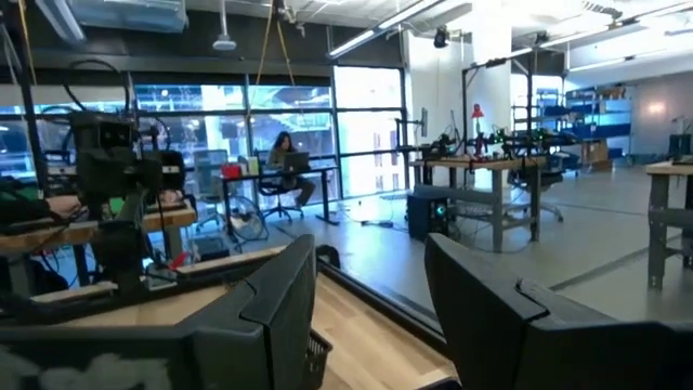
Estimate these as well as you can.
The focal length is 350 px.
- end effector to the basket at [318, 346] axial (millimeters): 224
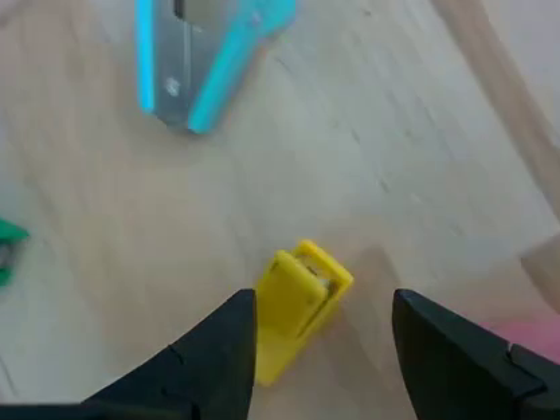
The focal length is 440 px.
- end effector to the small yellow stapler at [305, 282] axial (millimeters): 7
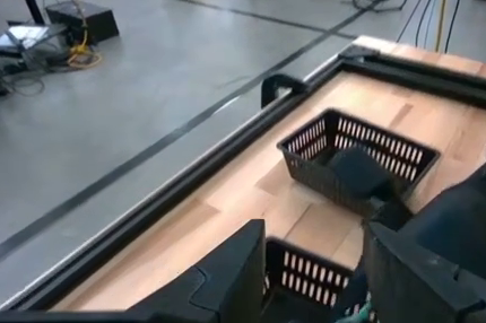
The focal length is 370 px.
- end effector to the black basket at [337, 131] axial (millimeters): 380
